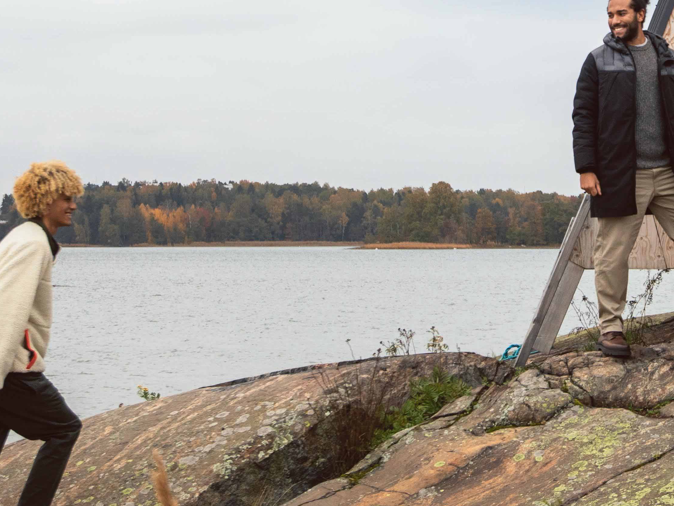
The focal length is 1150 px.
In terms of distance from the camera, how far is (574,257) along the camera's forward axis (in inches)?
312

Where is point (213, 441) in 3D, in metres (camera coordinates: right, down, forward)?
(-0.71, 1.14, 7.33)

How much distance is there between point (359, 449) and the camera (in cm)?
742

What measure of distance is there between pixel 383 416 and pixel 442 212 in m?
53.4

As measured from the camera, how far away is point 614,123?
7.03 metres

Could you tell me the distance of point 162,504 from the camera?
1752 millimetres

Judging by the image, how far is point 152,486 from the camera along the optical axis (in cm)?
643

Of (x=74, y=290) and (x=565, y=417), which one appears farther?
(x=74, y=290)

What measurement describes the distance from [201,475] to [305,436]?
26.7 inches

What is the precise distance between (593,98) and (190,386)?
48.9ft

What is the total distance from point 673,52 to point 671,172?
839 millimetres

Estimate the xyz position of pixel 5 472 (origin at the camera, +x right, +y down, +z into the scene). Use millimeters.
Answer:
(-1989, 1351, 7797)

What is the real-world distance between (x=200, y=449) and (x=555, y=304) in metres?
2.55

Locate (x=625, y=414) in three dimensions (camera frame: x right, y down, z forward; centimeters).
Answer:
(163, 93, 642)

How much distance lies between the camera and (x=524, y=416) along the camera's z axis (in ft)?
22.2

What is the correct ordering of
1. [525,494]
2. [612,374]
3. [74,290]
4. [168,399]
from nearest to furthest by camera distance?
[525,494] → [612,374] → [168,399] → [74,290]

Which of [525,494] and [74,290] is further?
[74,290]

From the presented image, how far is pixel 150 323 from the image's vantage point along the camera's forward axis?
118 feet

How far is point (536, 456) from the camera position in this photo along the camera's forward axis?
6.12 meters

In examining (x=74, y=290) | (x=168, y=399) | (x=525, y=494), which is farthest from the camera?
(x=74, y=290)

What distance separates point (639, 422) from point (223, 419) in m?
2.71

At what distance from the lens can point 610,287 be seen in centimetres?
734
